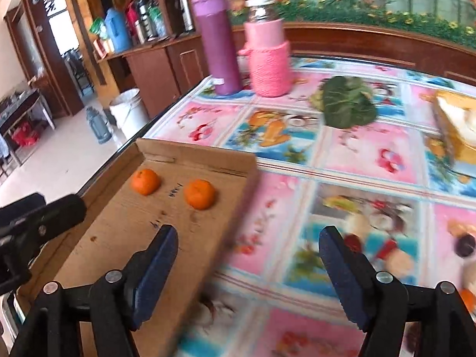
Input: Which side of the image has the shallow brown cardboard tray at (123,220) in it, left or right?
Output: Left.
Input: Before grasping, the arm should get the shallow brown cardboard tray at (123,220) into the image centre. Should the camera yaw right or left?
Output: Left.
